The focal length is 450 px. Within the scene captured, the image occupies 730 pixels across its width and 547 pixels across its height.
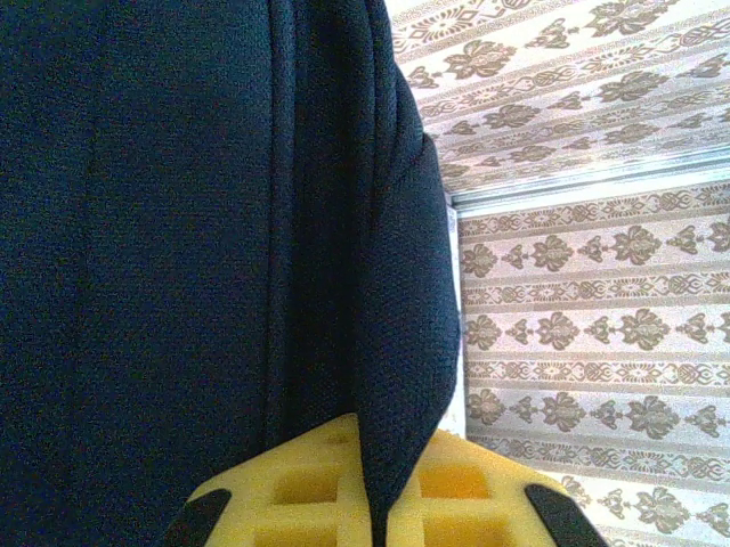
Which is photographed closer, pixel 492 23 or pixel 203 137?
pixel 203 137

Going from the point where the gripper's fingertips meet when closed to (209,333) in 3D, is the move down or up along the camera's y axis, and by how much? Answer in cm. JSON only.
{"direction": "up", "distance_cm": 2.2}

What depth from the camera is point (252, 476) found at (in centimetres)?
6.7

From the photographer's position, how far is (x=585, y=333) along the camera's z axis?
77.1 centimetres

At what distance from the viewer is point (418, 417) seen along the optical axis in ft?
0.218

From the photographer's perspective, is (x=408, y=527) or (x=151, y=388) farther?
(x=151, y=388)

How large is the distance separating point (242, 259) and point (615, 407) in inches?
31.79

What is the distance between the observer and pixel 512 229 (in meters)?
0.854

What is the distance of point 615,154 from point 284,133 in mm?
741

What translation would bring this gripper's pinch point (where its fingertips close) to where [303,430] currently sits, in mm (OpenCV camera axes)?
(-16, -1, 1)

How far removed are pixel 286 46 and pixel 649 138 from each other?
2.294 feet

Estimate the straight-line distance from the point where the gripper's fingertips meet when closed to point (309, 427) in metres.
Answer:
0.015

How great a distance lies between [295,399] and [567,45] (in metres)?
0.464

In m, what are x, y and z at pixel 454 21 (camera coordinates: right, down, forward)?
(0.076, -0.224, 0.391)

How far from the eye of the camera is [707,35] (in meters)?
0.420

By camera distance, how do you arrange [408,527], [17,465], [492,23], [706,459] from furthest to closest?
[706,459] → [492,23] → [17,465] → [408,527]

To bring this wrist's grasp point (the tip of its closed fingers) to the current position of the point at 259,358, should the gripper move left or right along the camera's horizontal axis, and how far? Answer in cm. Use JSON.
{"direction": "left", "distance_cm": 2.6}

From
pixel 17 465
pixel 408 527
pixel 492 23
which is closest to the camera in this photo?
pixel 408 527

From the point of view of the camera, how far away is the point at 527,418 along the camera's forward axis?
0.803m

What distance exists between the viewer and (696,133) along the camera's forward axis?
24.63 inches

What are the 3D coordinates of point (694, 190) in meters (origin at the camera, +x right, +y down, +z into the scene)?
(0.526, -0.135, 0.711)

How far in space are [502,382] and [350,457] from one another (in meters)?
0.820

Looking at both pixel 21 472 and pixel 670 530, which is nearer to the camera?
pixel 21 472

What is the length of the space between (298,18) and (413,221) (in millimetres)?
60

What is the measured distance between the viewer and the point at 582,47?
43.1cm

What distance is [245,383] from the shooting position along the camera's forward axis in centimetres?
9.5

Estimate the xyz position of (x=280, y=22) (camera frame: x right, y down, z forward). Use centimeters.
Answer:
(-2.0, -5.8, 10.1)
